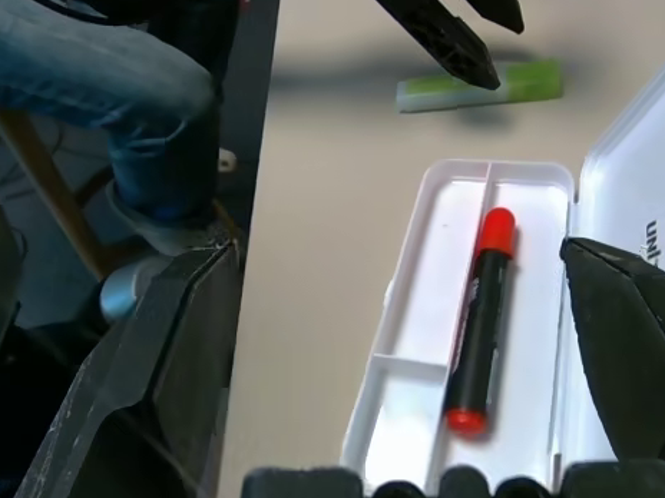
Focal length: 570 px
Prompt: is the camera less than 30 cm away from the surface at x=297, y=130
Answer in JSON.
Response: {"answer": false}

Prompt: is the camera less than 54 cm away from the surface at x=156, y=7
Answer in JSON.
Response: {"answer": true}

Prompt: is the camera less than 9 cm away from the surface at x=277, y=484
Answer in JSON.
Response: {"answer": true}

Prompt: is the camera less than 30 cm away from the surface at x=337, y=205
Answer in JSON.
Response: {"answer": false}

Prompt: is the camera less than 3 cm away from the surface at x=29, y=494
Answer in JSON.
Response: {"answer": false}

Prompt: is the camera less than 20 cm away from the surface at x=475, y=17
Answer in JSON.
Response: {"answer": false}

